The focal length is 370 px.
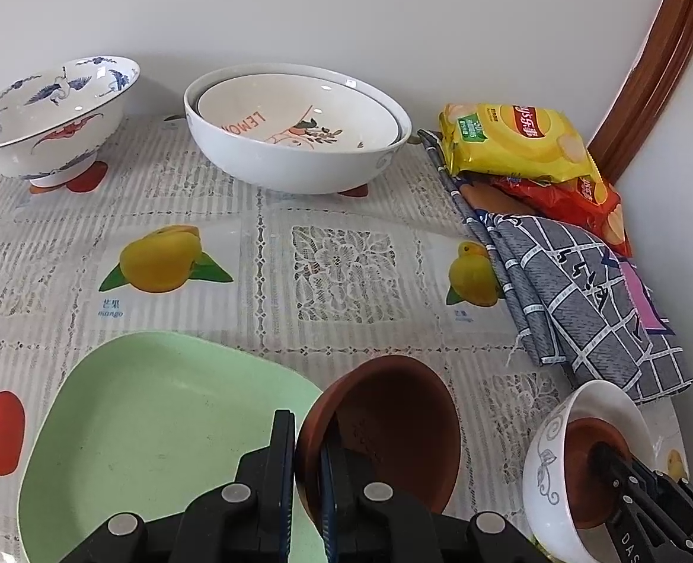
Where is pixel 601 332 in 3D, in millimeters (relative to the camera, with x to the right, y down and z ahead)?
(189, 29, 219)

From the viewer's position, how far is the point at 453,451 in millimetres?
121

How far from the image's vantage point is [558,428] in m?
0.167

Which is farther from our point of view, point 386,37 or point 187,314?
point 386,37

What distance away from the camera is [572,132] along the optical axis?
33.4cm

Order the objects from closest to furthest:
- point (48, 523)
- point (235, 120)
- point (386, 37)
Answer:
point (48, 523) → point (235, 120) → point (386, 37)

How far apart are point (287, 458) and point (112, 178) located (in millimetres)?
302

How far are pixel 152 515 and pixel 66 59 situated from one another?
450 mm

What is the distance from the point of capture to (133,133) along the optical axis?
31.8 cm

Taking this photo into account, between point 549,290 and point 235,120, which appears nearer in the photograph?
point 549,290

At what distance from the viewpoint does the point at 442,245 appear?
0.300 m

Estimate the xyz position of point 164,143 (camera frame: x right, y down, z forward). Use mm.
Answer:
(-175, -144, 315)

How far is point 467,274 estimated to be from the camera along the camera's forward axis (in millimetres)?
296

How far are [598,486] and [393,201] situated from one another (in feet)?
0.949

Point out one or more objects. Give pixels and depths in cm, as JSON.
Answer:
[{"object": "green plate", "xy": [155, 451], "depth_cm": 14.3}, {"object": "brown bowl", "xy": [392, 432], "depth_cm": 12.7}, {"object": "blue-patterned bowl", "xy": [47, 118], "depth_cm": 26.1}]

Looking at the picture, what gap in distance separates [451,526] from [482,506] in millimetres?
156

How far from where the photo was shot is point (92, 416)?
0.136m

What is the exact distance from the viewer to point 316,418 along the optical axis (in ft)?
0.322
